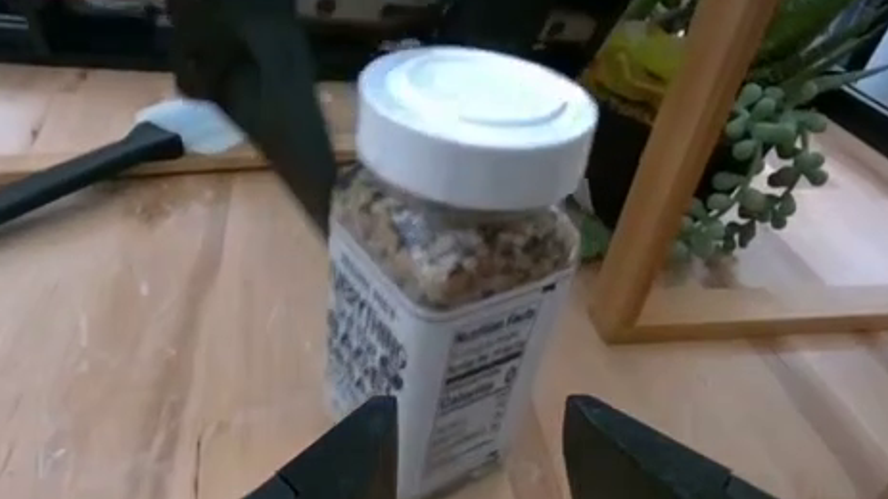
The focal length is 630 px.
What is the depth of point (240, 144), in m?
0.29
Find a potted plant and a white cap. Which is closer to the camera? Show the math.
Potted plant: at (639, 75), depth ≈ 23.5 cm
White cap: at (476, 121), depth ≈ 11.2 cm
Comparison: 11.2 < 23.5
Closer to the camera: white cap
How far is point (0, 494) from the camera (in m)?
0.16
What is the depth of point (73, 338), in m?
0.20
